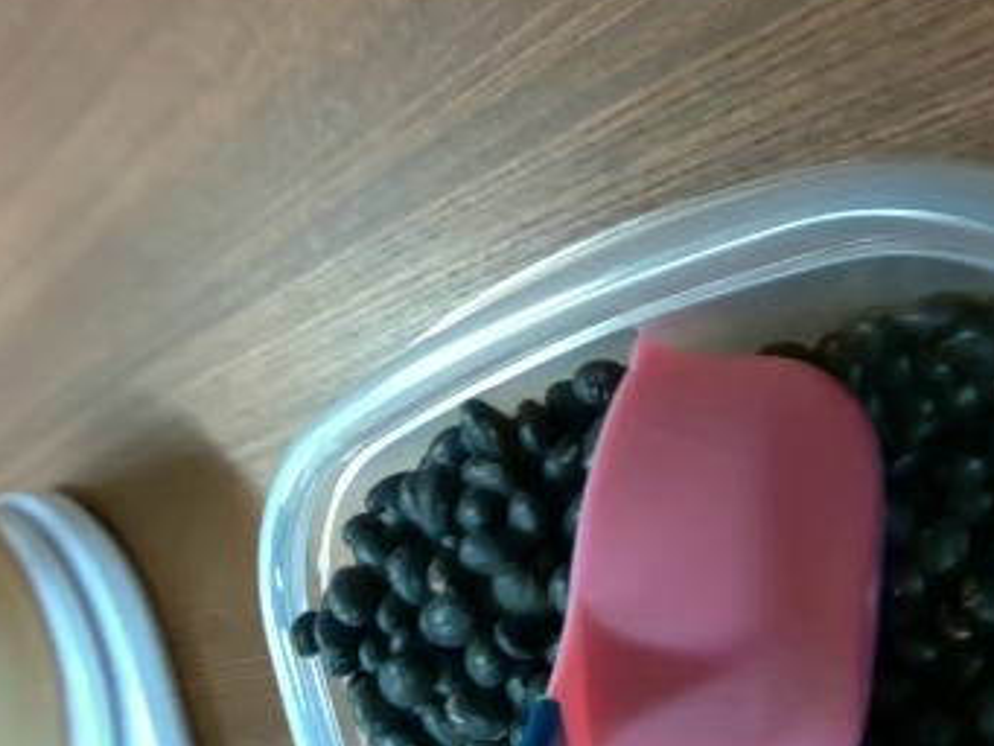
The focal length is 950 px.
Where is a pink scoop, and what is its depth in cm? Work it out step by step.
Location: (709, 680)
Endpoints: (577, 564), (877, 605)
Apparent span = √((877 − 577)² + (605 − 564)²) = 303 px
Physical span ≈ 4.3 cm
Distance from the camera = focal length × physical span ÷ apparent span = 950 × 4.3 ÷ 303 = 13.5 cm
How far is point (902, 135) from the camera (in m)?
0.167
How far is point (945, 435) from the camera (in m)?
0.136
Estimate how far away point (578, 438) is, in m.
0.150
